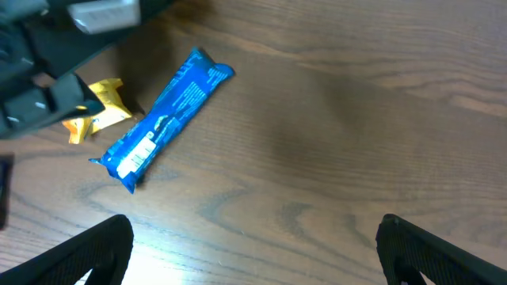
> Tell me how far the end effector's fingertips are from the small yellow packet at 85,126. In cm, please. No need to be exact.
27 cm
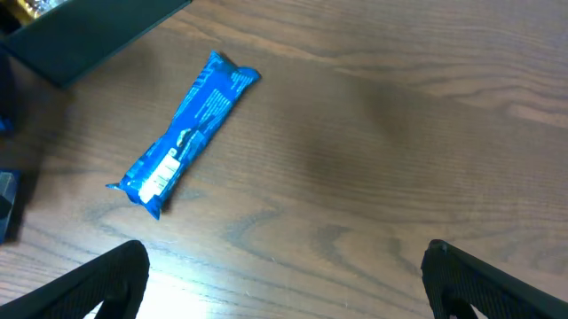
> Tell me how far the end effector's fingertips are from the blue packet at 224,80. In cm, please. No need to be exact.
23 cm
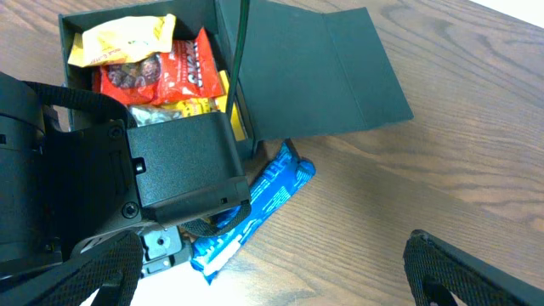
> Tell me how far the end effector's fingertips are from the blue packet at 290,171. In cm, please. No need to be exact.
23 cm
